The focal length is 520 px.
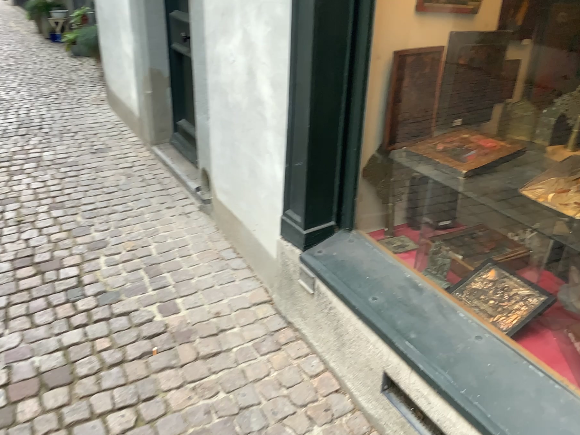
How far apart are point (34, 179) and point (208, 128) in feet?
4.78

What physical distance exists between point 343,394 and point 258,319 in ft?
1.78

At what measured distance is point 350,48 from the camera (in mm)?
1804

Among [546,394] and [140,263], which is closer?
[546,394]

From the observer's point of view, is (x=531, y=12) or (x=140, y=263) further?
(x=140, y=263)

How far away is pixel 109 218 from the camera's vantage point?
10.3 ft

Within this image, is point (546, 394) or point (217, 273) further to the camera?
point (217, 273)

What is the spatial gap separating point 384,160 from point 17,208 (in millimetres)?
2436

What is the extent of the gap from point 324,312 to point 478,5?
4.33 feet

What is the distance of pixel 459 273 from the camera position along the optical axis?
74.7 inches

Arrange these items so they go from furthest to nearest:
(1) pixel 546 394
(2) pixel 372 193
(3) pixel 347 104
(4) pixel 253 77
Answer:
1. (4) pixel 253 77
2. (2) pixel 372 193
3. (3) pixel 347 104
4. (1) pixel 546 394

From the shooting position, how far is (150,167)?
3.89 m

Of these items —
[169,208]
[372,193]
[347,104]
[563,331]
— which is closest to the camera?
[563,331]

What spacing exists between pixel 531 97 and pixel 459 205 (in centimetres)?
84

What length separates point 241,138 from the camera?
2547 mm

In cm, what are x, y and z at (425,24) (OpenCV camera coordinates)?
(50, -71, 190)

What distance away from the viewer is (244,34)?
7.52 feet

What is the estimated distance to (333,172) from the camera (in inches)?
78.9

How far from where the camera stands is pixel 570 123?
4.14 feet

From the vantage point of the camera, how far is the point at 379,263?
192 centimetres

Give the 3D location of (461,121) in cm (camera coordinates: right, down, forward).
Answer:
(71, -40, 214)

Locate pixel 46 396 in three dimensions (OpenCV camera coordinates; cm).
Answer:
(-89, 65, 188)

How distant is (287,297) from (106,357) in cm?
78
